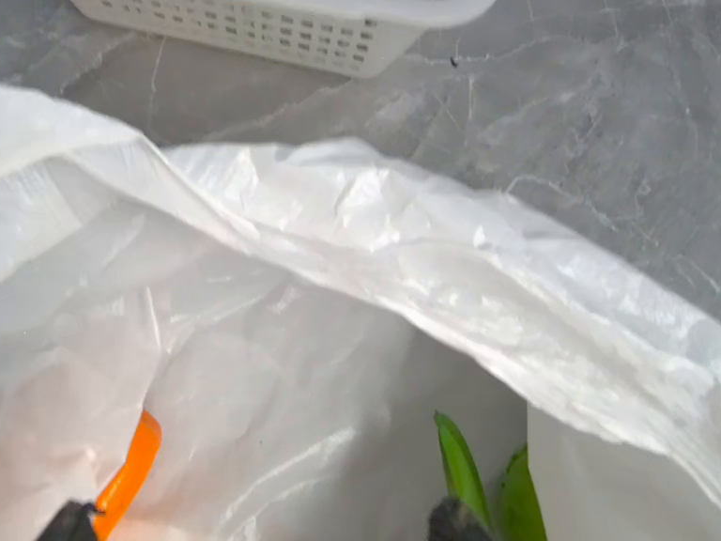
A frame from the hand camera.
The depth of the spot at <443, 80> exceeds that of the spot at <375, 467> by 3.1 in.
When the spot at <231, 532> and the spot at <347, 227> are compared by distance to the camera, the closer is the spot at <347, 227>.
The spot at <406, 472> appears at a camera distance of 12.5 in.
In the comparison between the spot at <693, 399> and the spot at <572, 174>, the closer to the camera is the spot at <693, 399>.
